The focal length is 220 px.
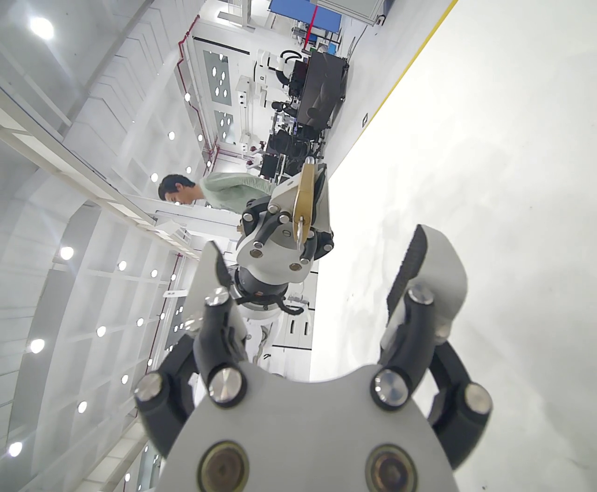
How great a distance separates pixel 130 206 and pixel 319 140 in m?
3.47

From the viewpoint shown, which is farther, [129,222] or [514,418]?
[129,222]

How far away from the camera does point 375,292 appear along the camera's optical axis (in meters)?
0.33

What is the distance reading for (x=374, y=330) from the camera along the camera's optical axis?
31.4 centimetres

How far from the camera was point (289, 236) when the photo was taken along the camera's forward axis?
0.640ft

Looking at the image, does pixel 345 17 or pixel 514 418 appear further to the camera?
pixel 345 17

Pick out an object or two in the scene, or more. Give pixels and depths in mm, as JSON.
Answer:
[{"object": "lock", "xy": [304, 196], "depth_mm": 146}, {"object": "key", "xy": [299, 231], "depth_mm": 156}]

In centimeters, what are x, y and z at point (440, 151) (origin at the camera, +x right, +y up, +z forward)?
(16.1, 9.3, 24.3)

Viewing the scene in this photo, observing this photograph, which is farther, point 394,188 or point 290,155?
point 290,155

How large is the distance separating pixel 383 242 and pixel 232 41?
6.00 m

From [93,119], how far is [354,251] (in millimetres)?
3981

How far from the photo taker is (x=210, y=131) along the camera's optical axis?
5.78 metres

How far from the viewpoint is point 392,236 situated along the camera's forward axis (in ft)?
1.02

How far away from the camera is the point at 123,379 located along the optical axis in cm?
438.3

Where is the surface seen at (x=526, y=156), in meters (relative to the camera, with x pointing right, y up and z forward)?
(0.168, 0.057, 0.150)

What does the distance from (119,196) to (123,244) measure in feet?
4.25

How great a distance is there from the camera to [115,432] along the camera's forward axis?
4031mm

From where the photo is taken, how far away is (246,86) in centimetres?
483.0
